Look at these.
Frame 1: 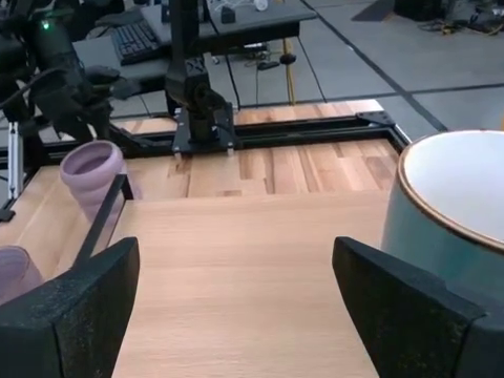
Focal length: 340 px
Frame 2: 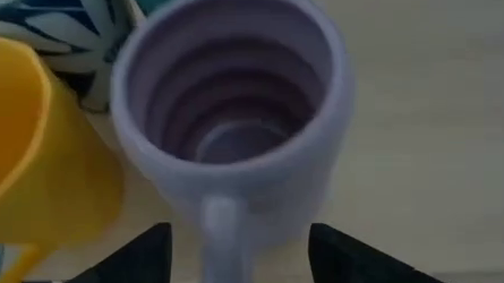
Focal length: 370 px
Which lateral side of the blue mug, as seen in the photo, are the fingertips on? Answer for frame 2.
right
